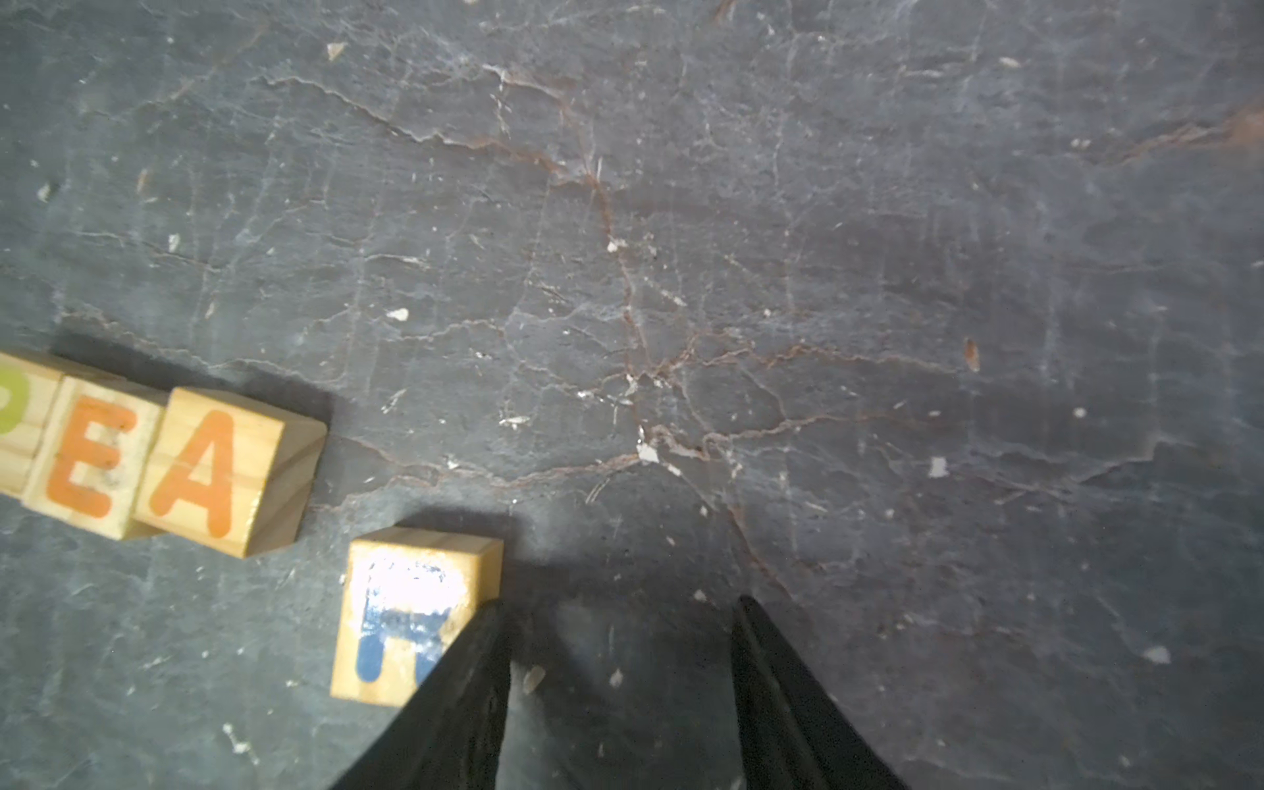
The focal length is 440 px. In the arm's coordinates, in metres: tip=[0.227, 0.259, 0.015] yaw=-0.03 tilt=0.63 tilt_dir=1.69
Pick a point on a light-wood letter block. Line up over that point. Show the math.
Light-wood letter block: pixel (103, 418)
Going straight down, the gripper lands at: (627, 625)
Gap right in the image ≈ -0.122 m
Gap up in the image ≈ 0.042 m
Image right, in the arm's axes = (cos(yaw), sin(yaw)) = (cos(-0.03), sin(-0.03)) = (1.000, -0.030)
Image up, in the arm's axes = (-sin(yaw), cos(yaw)) = (0.030, 1.000)
Move = gap right · image right + gap up · image up = -0.122 · (1.000, -0.030) + 0.042 · (0.030, 1.000) = (-0.121, 0.046) m
Goal = tip + move = (0.227, 0.259) + (-0.121, 0.046) = (0.106, 0.305) m
Length of the move = √((-0.121)² + 0.046²) = 0.129 m
Already lined up (within 0.02 m)? 0.129 ≥ 0.02, so no
